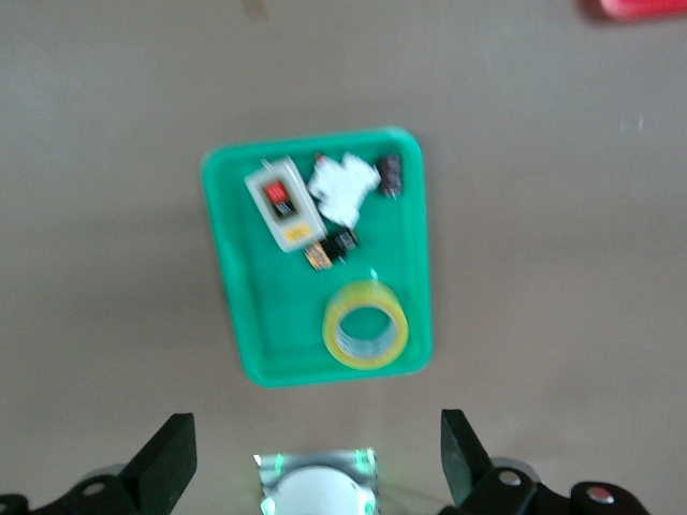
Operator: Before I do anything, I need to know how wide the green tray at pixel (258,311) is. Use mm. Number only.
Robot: 267
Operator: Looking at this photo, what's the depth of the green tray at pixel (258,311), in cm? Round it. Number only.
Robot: 58
